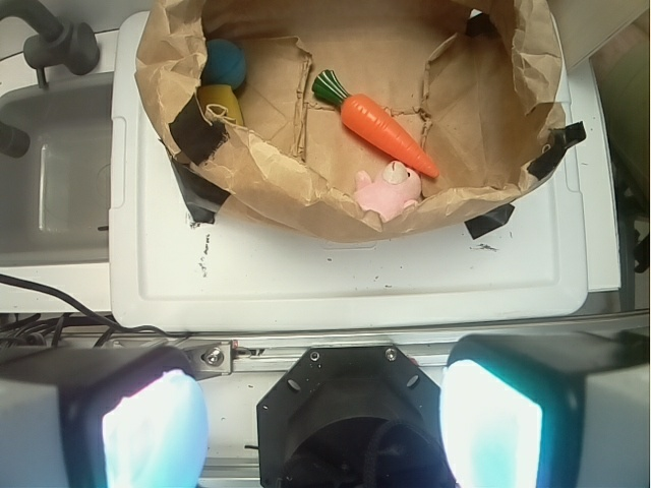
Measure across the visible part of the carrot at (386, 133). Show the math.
Actual span ≈ 12.9 cm
Endpoints: (315, 80), (438, 172)
Span in pixels = sqrt((438 - 315)^2 + (172 - 80)^2) = 154 px
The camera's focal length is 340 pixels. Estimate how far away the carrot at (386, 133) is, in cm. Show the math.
Depth = focal length * actual span / span in pixels = 340 * 12.9 / 154 = 28.5 cm
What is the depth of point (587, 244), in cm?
27.7
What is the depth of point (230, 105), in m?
0.27
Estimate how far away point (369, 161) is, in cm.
28.9
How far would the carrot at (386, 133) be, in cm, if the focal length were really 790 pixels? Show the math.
Depth = focal length * actual span / span in pixels = 790 * 12.9 / 154 = 66.2 cm
